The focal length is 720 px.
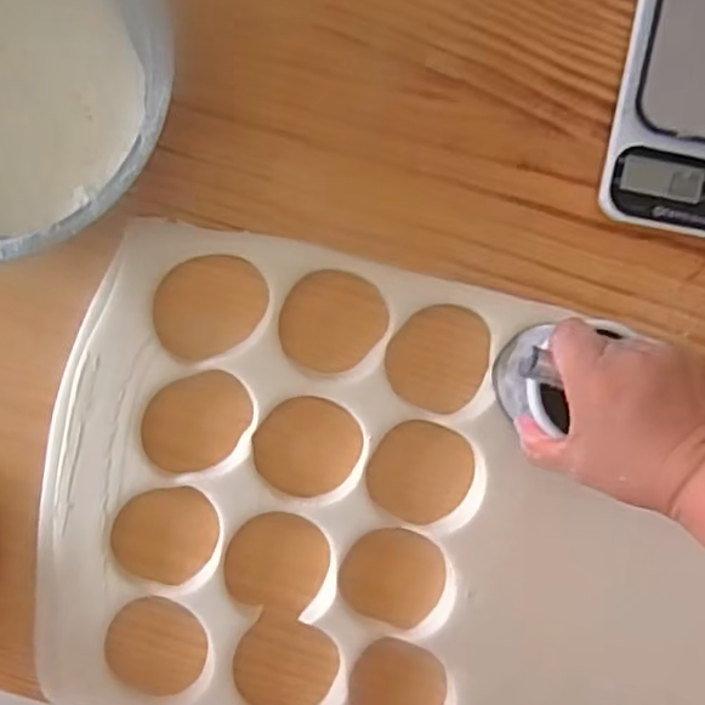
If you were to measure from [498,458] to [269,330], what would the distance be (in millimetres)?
182

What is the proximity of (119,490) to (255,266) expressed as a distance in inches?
6.98

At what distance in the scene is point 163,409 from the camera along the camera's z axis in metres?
0.472

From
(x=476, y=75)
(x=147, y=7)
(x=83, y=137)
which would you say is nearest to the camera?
(x=147, y=7)

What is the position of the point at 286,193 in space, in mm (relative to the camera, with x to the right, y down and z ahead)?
(-47, -109, 491)

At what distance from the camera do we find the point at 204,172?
1.567 feet

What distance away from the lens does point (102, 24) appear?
1.457 ft

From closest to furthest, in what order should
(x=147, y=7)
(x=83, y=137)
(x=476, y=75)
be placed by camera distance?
(x=147, y=7) → (x=83, y=137) → (x=476, y=75)

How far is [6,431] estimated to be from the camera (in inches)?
18.95

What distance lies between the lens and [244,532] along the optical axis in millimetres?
491

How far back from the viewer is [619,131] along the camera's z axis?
0.506 metres

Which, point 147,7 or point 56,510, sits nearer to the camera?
point 147,7

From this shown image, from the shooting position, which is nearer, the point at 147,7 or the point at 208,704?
the point at 147,7

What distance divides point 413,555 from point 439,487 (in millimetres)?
67

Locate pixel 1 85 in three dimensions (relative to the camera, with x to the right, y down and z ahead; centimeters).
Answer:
(-23.2, -17.6, 45.0)

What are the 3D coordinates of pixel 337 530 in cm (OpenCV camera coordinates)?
(-1.2, 12.4, 49.5)

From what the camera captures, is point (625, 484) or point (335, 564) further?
point (335, 564)

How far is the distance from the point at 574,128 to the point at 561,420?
212mm

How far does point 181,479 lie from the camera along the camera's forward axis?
1.560 ft

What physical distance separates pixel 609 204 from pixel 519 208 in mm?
57

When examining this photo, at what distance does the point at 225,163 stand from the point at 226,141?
1.4 cm

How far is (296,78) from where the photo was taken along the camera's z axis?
1.570 ft

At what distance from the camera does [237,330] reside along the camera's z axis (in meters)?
0.479
